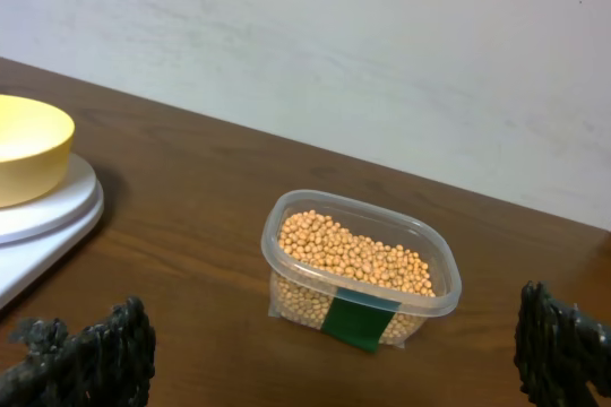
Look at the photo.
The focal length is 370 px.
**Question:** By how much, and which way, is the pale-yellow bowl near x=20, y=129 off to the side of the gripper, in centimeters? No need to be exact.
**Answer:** 27 centimeters to the left

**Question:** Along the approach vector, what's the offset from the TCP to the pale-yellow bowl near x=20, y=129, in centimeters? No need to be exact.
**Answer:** 24 centimeters

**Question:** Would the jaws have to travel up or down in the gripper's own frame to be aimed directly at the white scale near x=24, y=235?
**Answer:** down

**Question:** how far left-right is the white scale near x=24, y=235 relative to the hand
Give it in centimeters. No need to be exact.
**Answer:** 22 centimeters to the left

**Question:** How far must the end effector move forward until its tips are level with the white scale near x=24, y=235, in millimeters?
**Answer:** 155 millimeters

